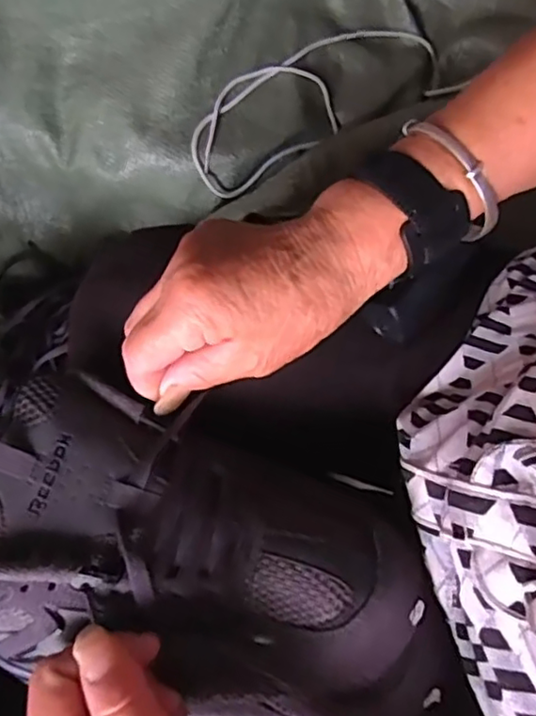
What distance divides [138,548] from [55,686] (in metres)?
0.056

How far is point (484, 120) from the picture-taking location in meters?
0.268

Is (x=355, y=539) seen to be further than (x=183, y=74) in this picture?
No

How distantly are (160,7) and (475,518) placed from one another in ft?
2.081

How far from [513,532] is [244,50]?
596 mm

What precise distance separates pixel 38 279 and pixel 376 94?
461 millimetres

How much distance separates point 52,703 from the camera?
0.839 ft

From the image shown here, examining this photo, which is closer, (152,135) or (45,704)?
(45,704)

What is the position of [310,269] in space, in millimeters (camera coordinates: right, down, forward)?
(19, -39, 268)

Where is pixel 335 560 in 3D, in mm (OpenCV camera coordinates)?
(29, 85, 284)

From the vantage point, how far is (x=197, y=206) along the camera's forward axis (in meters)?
0.697

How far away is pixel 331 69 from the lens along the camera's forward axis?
674mm

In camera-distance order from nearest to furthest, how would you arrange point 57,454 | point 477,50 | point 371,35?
point 57,454
point 477,50
point 371,35

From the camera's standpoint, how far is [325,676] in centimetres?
29.2

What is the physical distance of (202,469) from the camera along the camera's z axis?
30.2 centimetres

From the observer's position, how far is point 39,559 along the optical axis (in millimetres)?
274

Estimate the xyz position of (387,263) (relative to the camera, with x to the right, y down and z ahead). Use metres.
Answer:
(0.054, -0.043, 0.278)

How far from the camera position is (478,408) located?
314mm

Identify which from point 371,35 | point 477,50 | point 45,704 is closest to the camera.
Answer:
point 45,704

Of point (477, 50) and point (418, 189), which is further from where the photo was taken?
point (477, 50)

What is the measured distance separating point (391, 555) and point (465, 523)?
0.046 meters

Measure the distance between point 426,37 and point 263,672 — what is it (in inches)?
26.33

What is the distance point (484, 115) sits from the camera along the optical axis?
0.878 feet
